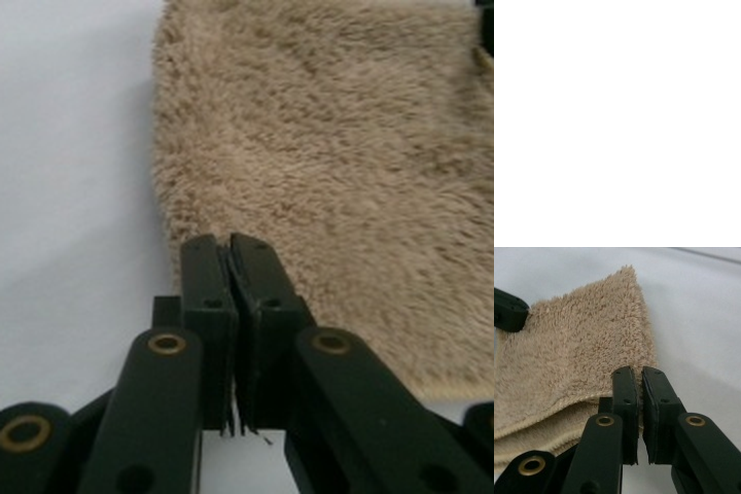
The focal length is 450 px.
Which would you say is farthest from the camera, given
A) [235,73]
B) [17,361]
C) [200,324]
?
[235,73]

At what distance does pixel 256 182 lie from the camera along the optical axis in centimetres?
12.4

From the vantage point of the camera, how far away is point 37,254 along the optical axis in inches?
4.53

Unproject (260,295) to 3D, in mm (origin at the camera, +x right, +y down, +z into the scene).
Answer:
(2, 8, 78)

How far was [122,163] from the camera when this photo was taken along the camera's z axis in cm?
13.6

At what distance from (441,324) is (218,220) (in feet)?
0.21

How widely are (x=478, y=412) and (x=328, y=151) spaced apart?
90 millimetres

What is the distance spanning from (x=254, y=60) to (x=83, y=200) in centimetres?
6.7

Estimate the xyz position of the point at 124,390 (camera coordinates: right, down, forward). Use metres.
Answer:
(-0.016, 0.019, 0.058)

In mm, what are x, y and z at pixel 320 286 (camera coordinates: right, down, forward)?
(18, 10, 119)

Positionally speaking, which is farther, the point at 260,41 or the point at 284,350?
the point at 260,41

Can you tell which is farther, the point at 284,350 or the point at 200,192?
the point at 200,192

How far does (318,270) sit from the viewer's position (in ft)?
0.40

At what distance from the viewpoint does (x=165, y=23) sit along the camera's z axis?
0.12m

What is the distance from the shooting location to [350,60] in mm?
147

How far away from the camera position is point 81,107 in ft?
0.46

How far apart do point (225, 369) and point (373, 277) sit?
0.06 m

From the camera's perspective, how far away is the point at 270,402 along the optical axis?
0.08m

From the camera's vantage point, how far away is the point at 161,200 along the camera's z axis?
10.3cm

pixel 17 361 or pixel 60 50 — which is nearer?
pixel 17 361

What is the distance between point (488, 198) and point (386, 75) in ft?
0.16

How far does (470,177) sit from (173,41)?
9.4cm

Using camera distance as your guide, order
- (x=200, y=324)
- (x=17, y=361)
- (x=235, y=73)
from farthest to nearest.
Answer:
(x=235, y=73) > (x=17, y=361) > (x=200, y=324)
